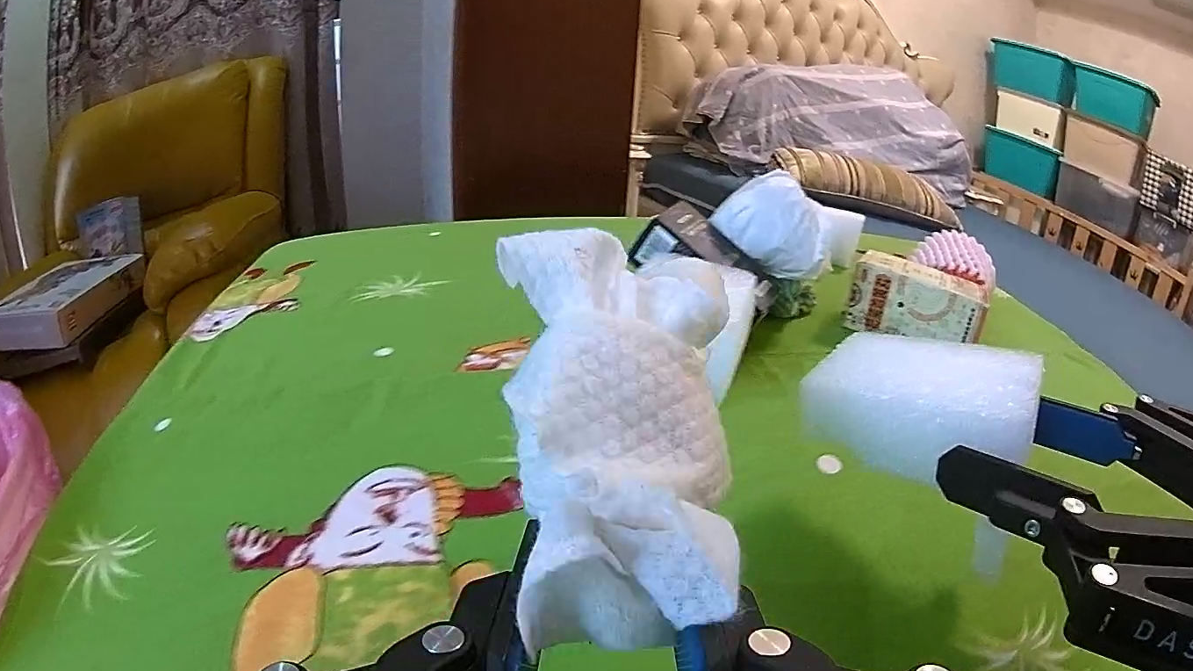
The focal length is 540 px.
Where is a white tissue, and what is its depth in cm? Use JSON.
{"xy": [624, 462], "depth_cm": 9.5}
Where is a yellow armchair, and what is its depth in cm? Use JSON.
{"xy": [195, 145], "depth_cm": 98.6}
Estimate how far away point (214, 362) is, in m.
0.28
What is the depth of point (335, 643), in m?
0.15
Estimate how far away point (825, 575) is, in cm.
18.4
